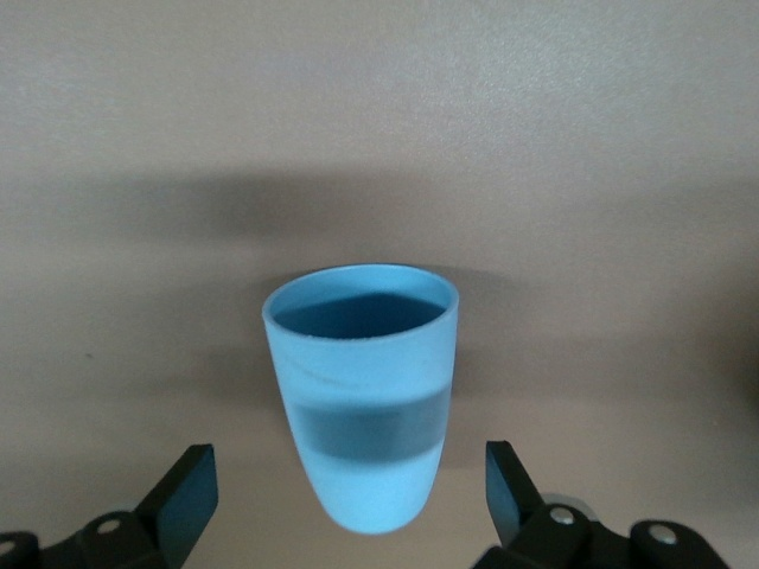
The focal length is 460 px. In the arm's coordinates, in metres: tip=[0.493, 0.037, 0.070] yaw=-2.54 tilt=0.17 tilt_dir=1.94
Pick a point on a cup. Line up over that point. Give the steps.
Cup: pixel (370, 423)
Going straight down, the gripper lands at: (356, 427)
Offset right in the image ~ 0.006 m
Offset up in the image ~ 0.002 m
Image right, in the arm's axes = (cos(yaw), sin(yaw)) = (cos(-2.54), sin(-2.54)) = (-0.824, -0.566)
Image up, in the arm's axes = (-sin(yaw), cos(yaw)) = (0.566, -0.824)
Move = offset right * image right + offset up * image up = 0.006 * (-0.824, -0.566) + 0.002 * (0.566, -0.824) = (-0.004, -0.005) m
Target = tip + move = (0.493, 0.037) + (-0.004, -0.005) = (0.489, 0.032) m
Length of the move = sqrt((-0.004)**2 + (-0.005)**2) = 0.006 m
Already lined up (within 0.02 m)? 0.006 < 0.02, so yes
